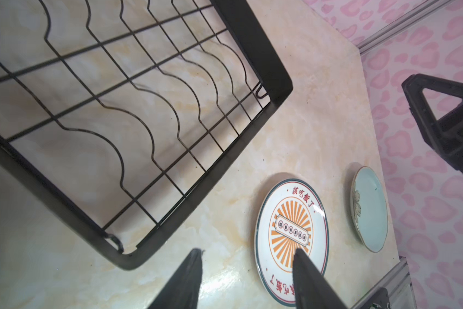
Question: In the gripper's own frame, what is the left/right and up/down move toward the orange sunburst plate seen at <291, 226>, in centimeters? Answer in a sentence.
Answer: The sideways and vertical offset from the gripper's axis to the orange sunburst plate seen at <291, 226> is 8.2 centimeters right and 16.0 centimeters down.

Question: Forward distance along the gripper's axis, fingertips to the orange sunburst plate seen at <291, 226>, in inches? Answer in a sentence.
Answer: The gripper's remaining advance to be level with the orange sunburst plate seen at <291, 226> is 6.7 inches.

